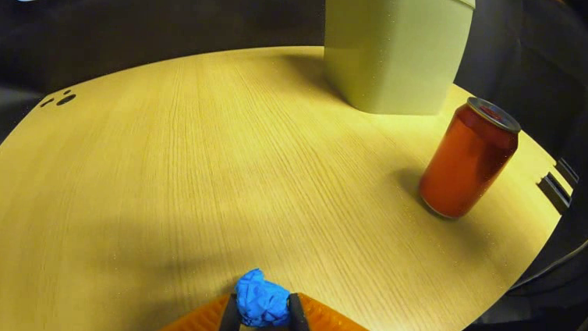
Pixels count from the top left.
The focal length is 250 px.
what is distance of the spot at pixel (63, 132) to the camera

Its depth is about 28.1 centimetres.

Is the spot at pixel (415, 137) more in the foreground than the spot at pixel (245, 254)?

No.

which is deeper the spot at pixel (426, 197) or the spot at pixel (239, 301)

The farther one is the spot at pixel (426, 197).

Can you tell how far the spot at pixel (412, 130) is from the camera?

The camera is 32.7 centimetres from the spot at pixel (412, 130).

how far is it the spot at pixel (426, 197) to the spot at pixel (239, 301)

~19.1 centimetres

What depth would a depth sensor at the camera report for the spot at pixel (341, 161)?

Close to 25.7 centimetres.

